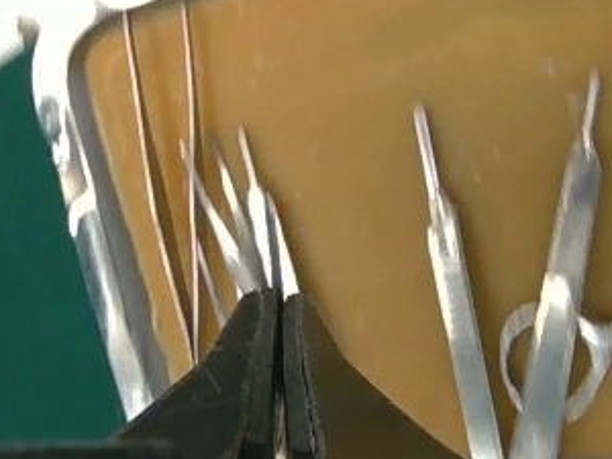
farthest of the spot at pixel x=284, y=35 and the spot at pixel x=115, y=313: the spot at pixel x=115, y=313
closest to lens, the spot at pixel x=484, y=78 or the spot at pixel x=123, y=315: the spot at pixel x=484, y=78
the spot at pixel x=139, y=119 depth (from camera): 10.4 inches
the spot at pixel x=388, y=209 depth (from camera): 9.3 inches
the spot at pixel x=180, y=7 z-depth: 9.9 inches
dist the spot at pixel x=484, y=78 to the spot at pixel x=123, y=315: 5.7 inches
3D distance between the spot at pixel x=139, y=119 and the spot at pixel x=115, y=313: 2.7 inches
straight-line distance the spot at pixel x=284, y=35 to the spot at pixel x=180, y=7: 1.5 inches
